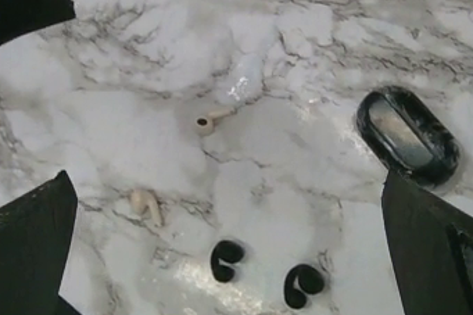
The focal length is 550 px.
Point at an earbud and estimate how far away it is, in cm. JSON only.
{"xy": [305, 281], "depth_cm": 32.2}
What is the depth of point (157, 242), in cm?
38.4
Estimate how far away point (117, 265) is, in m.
0.393
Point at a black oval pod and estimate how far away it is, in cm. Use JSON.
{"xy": [398, 126], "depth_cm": 30.5}
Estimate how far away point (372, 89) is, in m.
0.344
